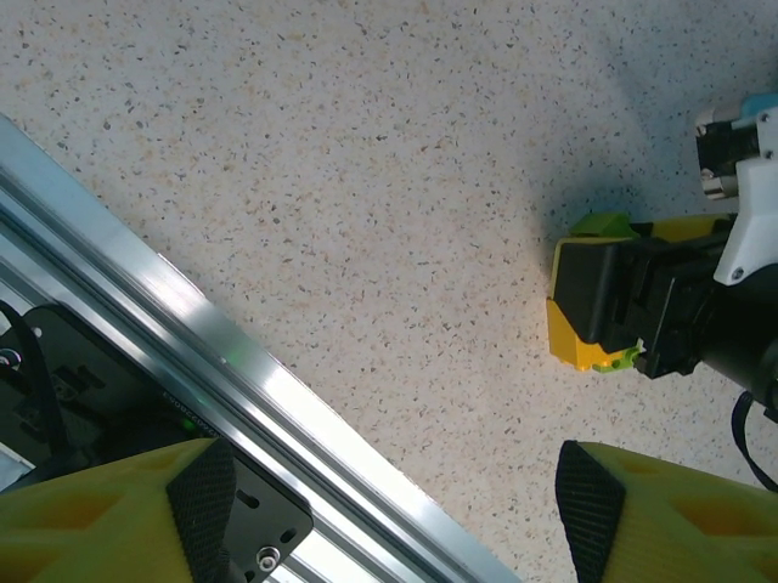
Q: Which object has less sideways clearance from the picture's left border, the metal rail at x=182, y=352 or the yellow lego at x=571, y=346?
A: the metal rail
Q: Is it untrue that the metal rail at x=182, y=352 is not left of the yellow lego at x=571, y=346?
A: yes
